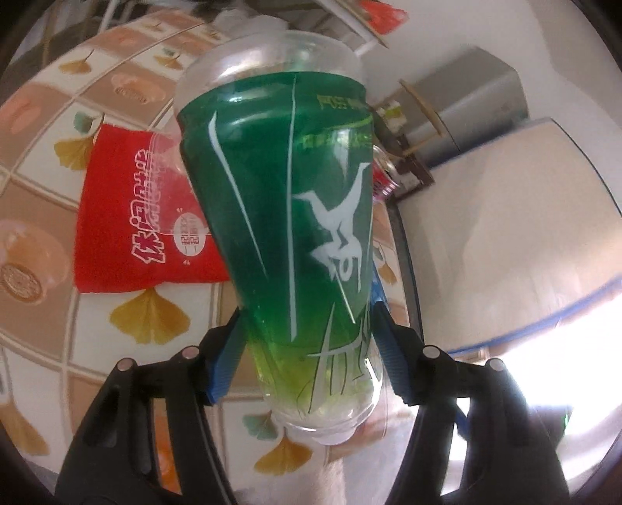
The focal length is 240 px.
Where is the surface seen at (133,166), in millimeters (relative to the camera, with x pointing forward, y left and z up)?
(138, 138, 63)

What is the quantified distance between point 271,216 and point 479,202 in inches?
73.81

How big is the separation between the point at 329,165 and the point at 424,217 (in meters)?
1.893

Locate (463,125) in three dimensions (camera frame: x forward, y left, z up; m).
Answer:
(1.520, -1.278, 1.031)

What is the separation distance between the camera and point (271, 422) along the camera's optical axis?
13.8 centimetres

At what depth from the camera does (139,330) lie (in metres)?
0.109

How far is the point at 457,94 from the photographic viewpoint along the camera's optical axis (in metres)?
1.362

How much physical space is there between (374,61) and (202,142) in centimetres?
239.2

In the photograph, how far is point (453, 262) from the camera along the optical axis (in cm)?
144.8

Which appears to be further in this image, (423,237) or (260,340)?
(423,237)

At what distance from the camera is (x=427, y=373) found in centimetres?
6.8

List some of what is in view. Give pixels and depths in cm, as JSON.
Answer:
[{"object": "green plastic cup", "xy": [288, 218], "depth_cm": 7.0}]

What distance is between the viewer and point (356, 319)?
92 millimetres

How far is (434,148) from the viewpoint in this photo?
1774 mm

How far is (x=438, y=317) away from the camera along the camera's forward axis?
1392 millimetres

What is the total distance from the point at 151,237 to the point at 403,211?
1986 millimetres

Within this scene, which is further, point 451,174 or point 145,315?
point 451,174

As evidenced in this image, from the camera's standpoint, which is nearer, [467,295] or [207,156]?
[207,156]
